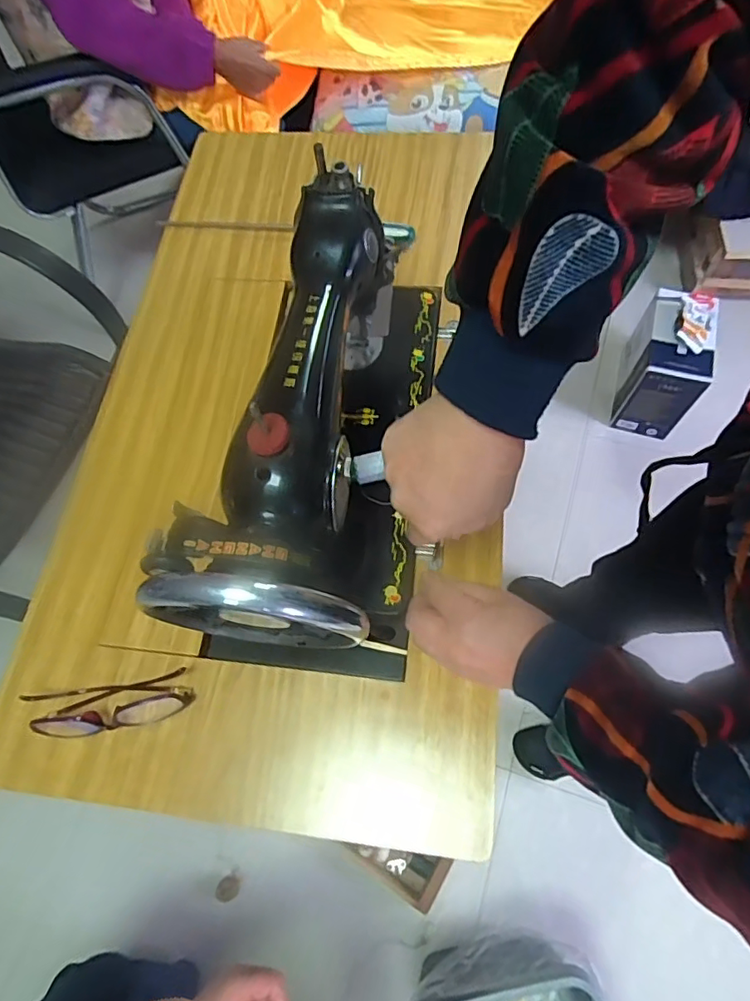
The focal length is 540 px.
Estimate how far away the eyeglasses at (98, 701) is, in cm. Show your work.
Edges: (28, 723), (196, 693)
Actual span ≈ 14.0 cm
Span in the image = √((196 − 28)² + (723 − 693)²) = 171 px
Depth = focal length × actual span / span in the image = 540 × 14.0 / 171 = 44.2 cm
